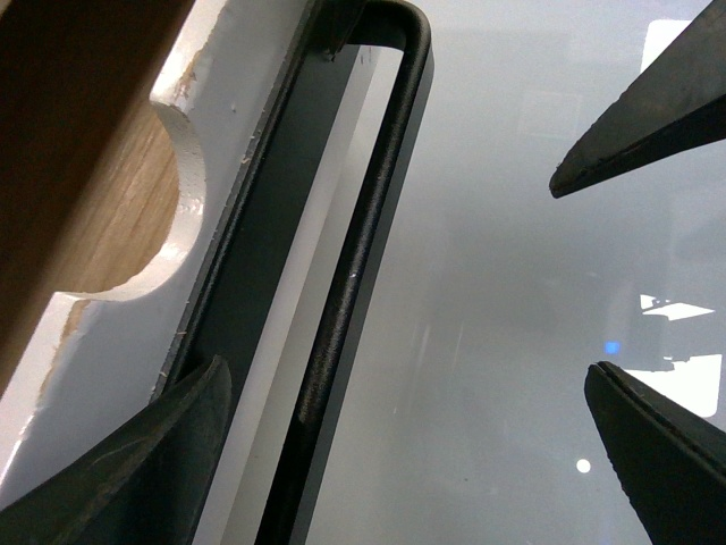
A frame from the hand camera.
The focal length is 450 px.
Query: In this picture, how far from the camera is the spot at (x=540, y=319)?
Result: around 0.254 m
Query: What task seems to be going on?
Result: The gripper seems to be reaching for a long dark handle, perhaps to open or close a drawer or door.
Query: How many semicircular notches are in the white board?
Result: There is one semicircular notch in the white board.
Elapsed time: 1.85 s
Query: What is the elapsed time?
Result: The elapsed time is 1.85 s.
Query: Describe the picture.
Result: Dark gripper fingers surround a long black handle-like bar on a glossy pale surface, beside a white board edge with a rounded cutout and brown wood behind it.
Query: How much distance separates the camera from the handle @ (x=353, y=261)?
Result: around 0.101 m
